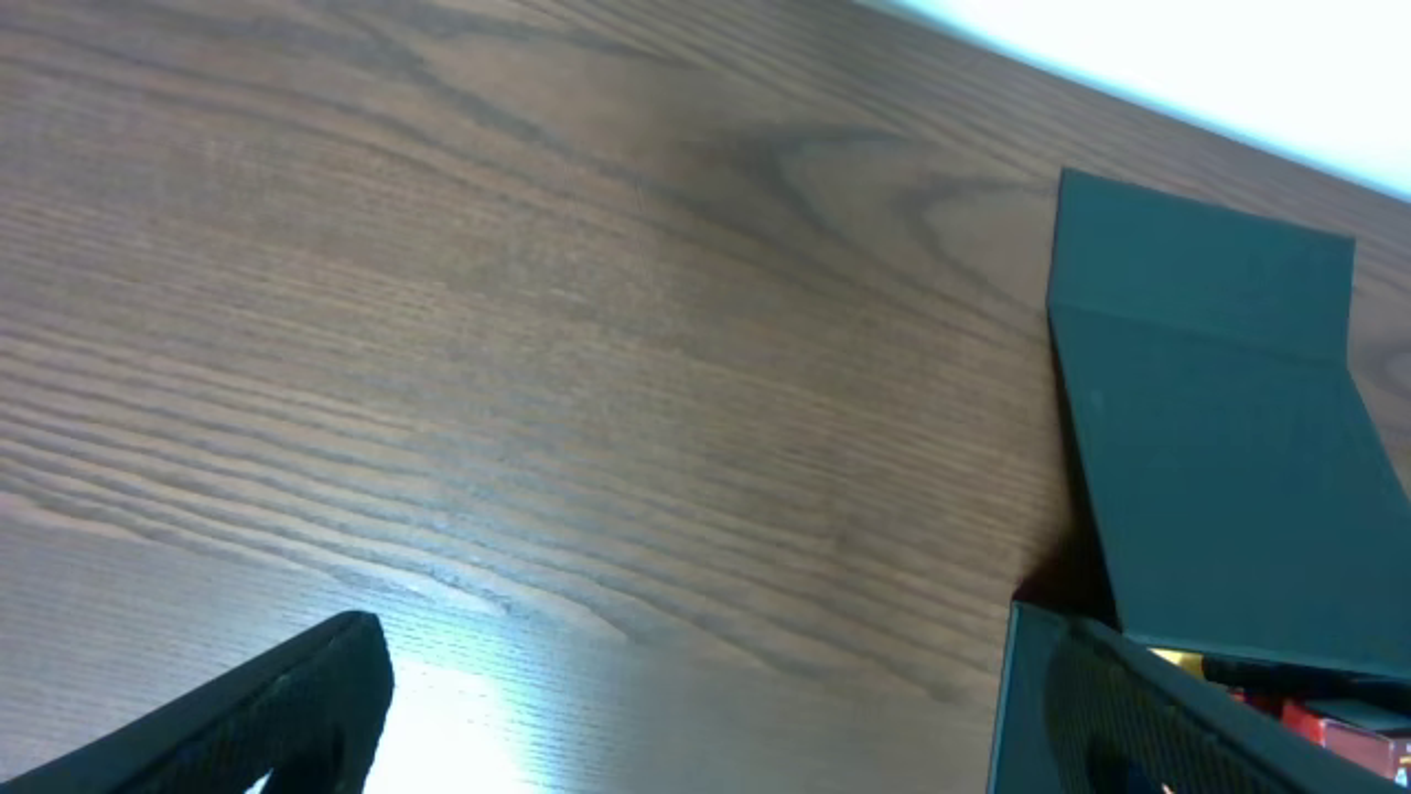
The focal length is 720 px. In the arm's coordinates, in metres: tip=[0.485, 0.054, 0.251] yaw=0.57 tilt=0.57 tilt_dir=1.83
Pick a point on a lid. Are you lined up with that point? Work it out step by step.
Lid: at (1251, 510)
Spot straight below the gripper: (605, 511)
Offset right in the image ≈ 0.311 m
Offset up in the image ≈ 0.003 m
Image right, in the arm's axes = (cos(yaw), sin(yaw)) = (cos(0.57), sin(0.57)) = (0.842, 0.540)
Image up, in the arm's axes = (-sin(yaw), cos(yaw)) = (-0.540, 0.842)
Move = offset right · image right + offset up · image up = 0.311 · (0.842, 0.540) + 0.003 · (-0.540, 0.842) = (0.260, 0.170) m
Goal = tip + move = (0.485, 0.054) + (0.260, 0.170) = (0.745, 0.224) m
Length of the move = √(0.260² + 0.170²) = 0.311 m
Lined up (within 0.02 m)? 0.311 ≥ 0.02, so no
